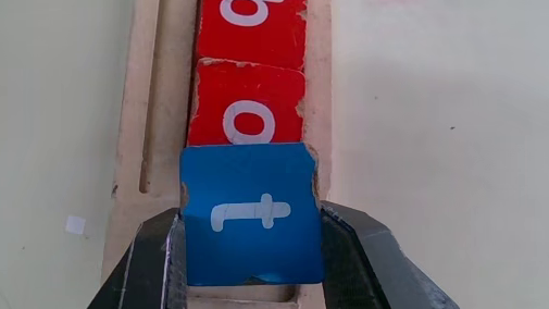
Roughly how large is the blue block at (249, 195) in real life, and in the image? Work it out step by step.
Physical size ≈ 3.0 cm
Edge pixels: (247, 145), (254, 281)
Apparent size = √((254 - 247)² + (281 - 145)²) = 136 px
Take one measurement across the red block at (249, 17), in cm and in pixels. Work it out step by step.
Physical size ≈ 3.0 cm
Edge pixels: (201, 11), (306, 24)
Apparent size = √((306 - 201)² + (24 - 11)²) = 106 px
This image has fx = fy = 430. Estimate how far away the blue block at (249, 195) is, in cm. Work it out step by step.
Distance from the camera = focal length × physical size / apparent size = 430 × 3.0 / 136 = 9.5 cm
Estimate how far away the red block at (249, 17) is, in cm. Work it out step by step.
Distance from the camera = focal length × physical size / apparent size = 430 × 3.0 / 106 = 12.2 cm
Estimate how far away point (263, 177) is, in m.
0.095
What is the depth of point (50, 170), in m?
0.121
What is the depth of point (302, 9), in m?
0.124
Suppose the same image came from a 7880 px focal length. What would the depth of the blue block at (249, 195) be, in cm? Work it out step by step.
Distance from the camera = focal length × physical size / apparent size = 7880 × 3.0 / 136 = 173.8 cm
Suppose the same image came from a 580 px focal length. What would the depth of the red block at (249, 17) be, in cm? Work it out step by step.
Distance from the camera = focal length × physical size / apparent size = 580 × 3.0 / 106 = 16.4 cm
